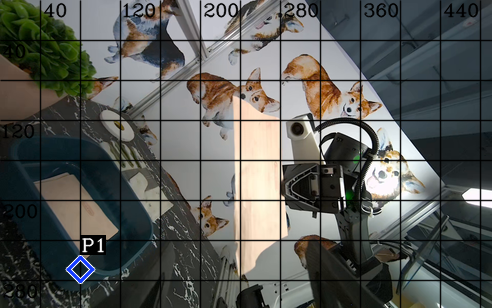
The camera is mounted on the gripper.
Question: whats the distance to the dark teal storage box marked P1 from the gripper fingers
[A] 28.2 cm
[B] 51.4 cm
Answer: [A]

